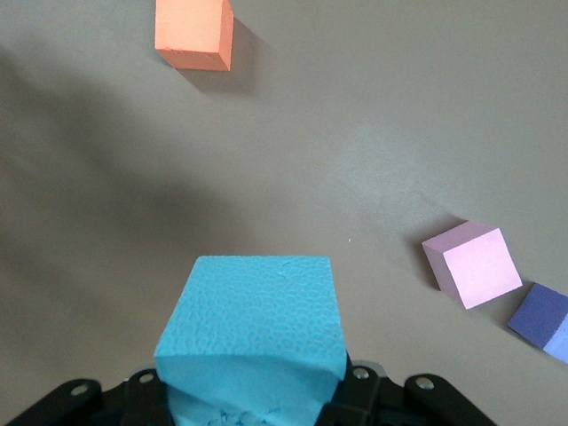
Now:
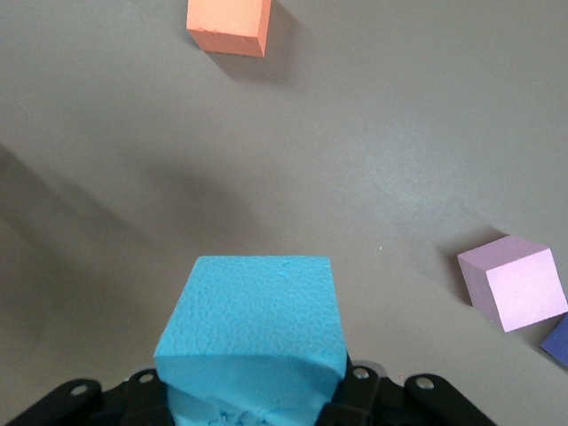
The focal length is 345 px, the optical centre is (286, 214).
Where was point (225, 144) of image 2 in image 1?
[199, 151]
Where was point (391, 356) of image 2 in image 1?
[368, 343]
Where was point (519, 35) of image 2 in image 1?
[459, 39]
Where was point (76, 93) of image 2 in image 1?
[60, 113]
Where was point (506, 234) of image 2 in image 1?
[465, 220]
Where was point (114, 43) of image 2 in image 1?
[93, 66]
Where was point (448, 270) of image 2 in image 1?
[414, 257]
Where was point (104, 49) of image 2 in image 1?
[84, 72]
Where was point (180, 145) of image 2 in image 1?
[158, 155]
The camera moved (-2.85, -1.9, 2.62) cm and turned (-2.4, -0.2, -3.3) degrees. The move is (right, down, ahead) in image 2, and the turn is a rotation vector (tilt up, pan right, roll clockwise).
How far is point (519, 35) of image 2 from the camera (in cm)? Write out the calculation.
In image 1: (459, 39)
Lens distortion: small
Without the rotation = (459, 39) rotated by (2.4, 0.2, 3.3) degrees = (475, 31)
Parallax in x = 475 - 519 = -44 px
Pixels from centre = 475 - 286 = 189 px
Depth = (focal length * move right - pixels from centre * move ahead) / parallax = (345 * (-2.85) - 189 * 2.62) / (-44) = (-983.25 - 495.18) / (-44) = -1478.43 / (-44) = 33.6 cm
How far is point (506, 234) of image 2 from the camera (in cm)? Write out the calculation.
In image 1: (465, 220)
Lens distortion: small
Without the rotation = (465, 220) rotated by (2.4, 0.2, 3.3) degrees = (466, 216)
Parallax in x = 466 - 506 = -40 px
Pixels from centre = 466 - 286 = 180 px
Depth = (focal length * move right - pixels from centre * move ahead) / parallax = (345 * (-2.85) - 180 * 2.62) / (-40) = (-983.25 - 471.6) / (-40) = -1454.85 / (-40) = 36.4 cm
